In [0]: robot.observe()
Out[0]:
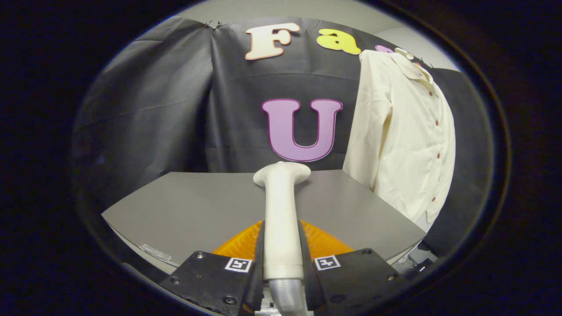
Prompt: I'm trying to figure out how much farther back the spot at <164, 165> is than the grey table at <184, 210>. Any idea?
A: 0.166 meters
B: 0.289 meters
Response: A

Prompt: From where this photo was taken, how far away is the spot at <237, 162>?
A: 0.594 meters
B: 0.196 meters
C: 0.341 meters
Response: A

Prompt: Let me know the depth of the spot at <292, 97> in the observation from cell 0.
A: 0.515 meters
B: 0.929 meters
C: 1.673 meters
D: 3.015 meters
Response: A

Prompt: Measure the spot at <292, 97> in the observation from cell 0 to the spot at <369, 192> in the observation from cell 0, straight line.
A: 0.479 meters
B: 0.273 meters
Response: A

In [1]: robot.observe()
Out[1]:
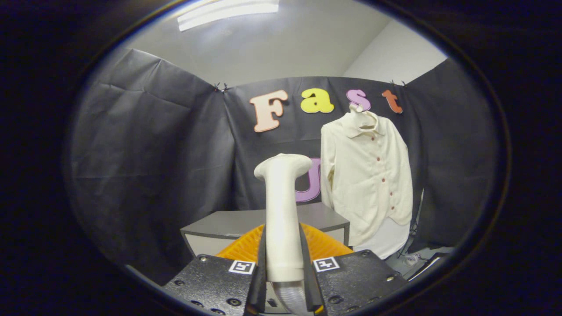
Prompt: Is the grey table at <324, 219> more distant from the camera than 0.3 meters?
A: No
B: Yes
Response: B

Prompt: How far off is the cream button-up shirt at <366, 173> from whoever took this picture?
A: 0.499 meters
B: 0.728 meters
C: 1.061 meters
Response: A

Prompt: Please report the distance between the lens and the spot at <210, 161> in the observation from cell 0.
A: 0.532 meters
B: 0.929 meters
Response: A

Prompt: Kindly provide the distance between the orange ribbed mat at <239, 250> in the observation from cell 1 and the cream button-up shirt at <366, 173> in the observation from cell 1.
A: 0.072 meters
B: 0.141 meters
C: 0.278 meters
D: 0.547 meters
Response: D

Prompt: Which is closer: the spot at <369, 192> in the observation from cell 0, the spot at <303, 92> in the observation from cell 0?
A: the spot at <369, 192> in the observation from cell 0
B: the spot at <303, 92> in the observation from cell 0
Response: A

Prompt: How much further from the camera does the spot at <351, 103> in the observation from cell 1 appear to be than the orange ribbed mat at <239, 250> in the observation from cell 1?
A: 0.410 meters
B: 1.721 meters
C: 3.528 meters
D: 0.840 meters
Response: D

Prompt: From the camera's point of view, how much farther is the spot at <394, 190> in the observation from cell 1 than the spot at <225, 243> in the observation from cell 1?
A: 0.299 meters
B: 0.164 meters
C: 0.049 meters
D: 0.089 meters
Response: B

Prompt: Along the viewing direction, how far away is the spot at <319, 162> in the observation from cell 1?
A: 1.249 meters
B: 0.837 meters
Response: B

